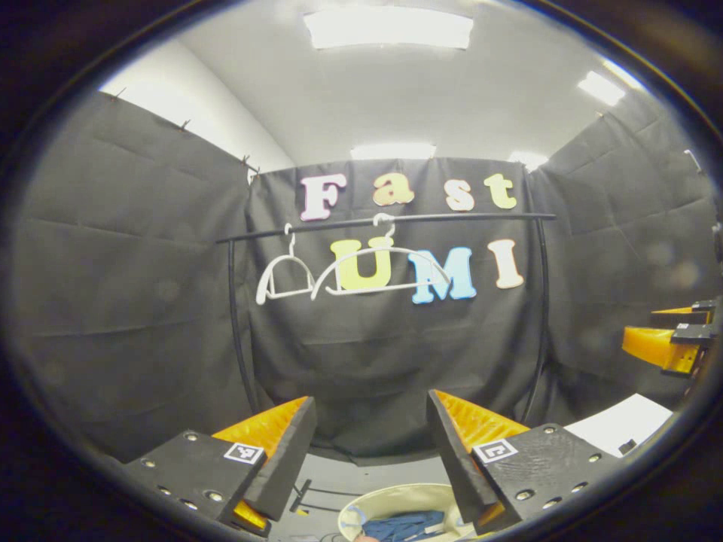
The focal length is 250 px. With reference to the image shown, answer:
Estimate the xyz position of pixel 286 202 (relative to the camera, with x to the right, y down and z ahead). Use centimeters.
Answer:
(-43.2, -44.9, 128.6)

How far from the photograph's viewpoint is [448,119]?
2.05 m

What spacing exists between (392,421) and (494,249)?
1141 mm

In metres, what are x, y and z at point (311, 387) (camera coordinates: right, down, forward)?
(-0.251, 0.647, 1.039)

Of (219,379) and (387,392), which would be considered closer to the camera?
(219,379)

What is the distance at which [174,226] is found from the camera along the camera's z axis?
2.551 feet

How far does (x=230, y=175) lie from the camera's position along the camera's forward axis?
117.1cm

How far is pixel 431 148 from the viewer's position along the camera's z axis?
2595 mm

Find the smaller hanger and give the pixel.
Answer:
[285,278]

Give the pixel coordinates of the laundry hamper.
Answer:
(382, 503)

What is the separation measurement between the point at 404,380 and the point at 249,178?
1622 millimetres

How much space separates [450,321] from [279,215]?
3.622ft

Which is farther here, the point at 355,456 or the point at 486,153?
the point at 486,153

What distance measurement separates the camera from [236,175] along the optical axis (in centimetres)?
122.1

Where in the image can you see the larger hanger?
(382, 272)

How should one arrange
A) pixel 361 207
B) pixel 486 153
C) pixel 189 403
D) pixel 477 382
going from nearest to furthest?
pixel 189 403, pixel 477 382, pixel 361 207, pixel 486 153

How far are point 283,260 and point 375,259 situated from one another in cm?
46.0

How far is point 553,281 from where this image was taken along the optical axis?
3.229 feet

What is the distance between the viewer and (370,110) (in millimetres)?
2076

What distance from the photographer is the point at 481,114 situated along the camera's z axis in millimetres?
1831
